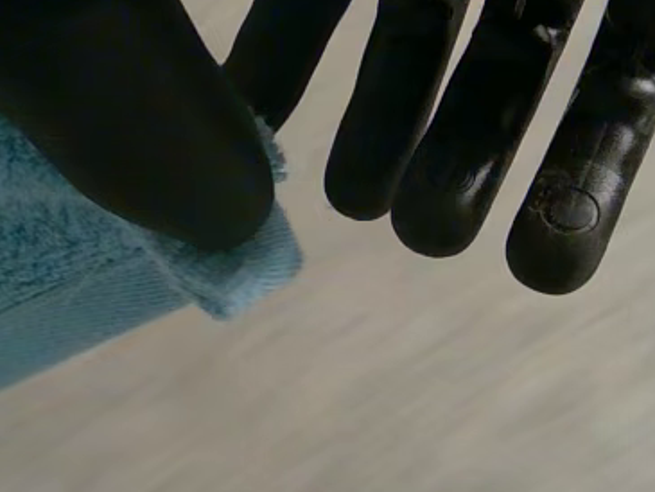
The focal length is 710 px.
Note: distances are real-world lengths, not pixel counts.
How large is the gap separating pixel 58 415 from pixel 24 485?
5.7 centimetres

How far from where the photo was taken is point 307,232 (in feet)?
1.881

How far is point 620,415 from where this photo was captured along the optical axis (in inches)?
24.84

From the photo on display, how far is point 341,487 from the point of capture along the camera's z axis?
0.578m

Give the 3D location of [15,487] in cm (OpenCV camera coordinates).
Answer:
(-23.2, 18.0, 51.9)

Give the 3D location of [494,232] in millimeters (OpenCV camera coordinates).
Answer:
(144, -11, 611)

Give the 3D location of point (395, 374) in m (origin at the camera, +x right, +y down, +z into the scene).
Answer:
(0.057, 0.108, 0.589)

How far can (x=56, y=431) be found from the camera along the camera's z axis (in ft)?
1.727

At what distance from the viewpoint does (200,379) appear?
0.553m

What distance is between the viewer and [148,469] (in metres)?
0.542

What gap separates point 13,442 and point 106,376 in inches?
3.22

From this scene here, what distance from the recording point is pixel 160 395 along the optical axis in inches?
21.47

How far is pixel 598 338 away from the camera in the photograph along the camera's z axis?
24.67 inches

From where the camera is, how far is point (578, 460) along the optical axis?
0.623m

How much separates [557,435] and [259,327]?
28.3 cm

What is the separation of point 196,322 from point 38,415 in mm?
135

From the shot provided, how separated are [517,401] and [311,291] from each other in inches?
8.18
